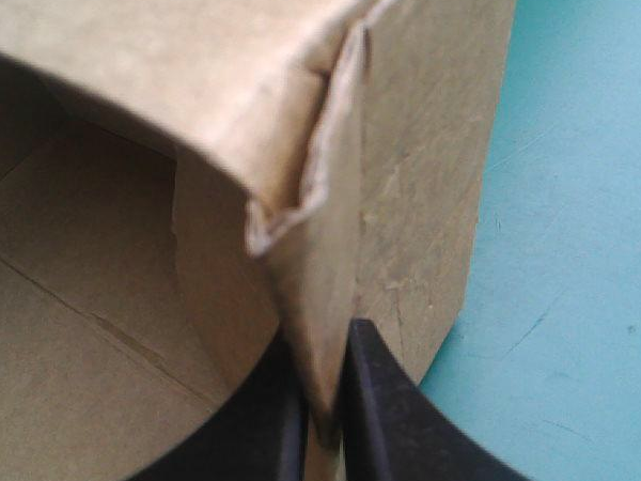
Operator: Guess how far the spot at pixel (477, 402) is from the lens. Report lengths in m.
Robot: 0.234
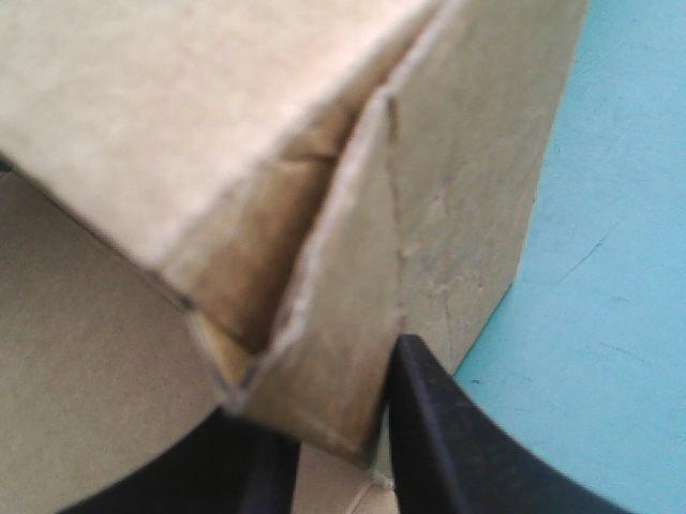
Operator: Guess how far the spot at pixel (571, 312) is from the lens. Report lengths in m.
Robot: 0.227
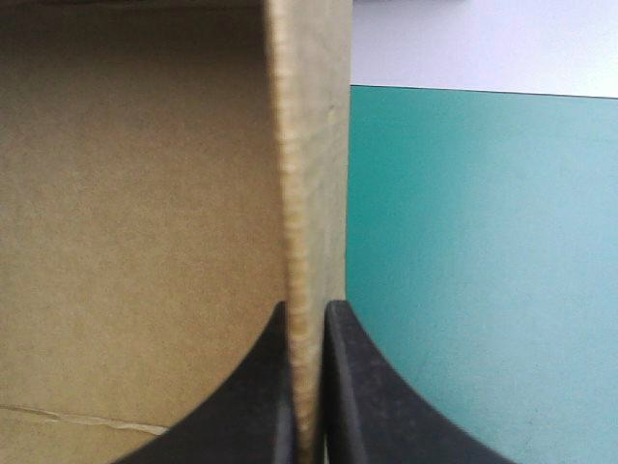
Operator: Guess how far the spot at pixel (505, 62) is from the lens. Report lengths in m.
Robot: 0.535
